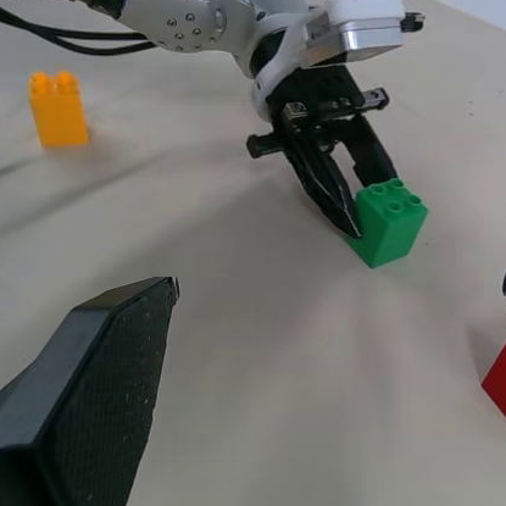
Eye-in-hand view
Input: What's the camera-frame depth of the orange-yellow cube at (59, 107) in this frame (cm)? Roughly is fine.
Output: 31 cm.
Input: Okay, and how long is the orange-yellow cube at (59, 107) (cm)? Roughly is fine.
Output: 5 cm.
